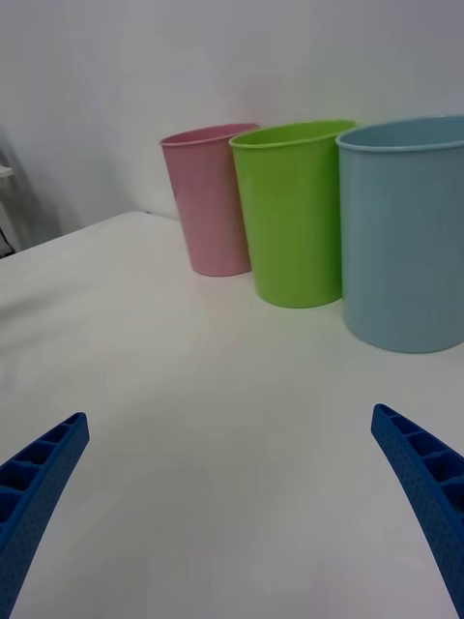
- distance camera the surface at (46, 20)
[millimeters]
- Roughly 998 mm.
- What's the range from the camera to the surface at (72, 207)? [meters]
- Roughly 1.528 m.
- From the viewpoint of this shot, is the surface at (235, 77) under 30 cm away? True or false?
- False.
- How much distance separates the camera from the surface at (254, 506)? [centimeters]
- Roughly 30.4 cm.
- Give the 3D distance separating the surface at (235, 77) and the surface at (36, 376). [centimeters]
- Roughly 55.8 cm.
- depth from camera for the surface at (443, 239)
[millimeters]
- Roughly 350 mm.
